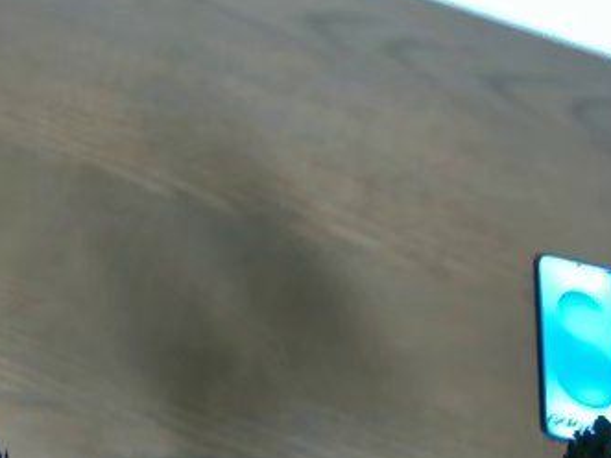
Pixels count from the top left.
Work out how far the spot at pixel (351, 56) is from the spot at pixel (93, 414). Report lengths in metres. 0.416 metres
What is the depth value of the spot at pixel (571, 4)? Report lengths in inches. 25.9 inches
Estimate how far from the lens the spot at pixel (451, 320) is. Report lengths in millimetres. 483 millimetres
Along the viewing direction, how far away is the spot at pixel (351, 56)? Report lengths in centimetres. 61.2 centimetres
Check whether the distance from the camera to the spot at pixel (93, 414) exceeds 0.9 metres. no
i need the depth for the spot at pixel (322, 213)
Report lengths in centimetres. 50.8 centimetres
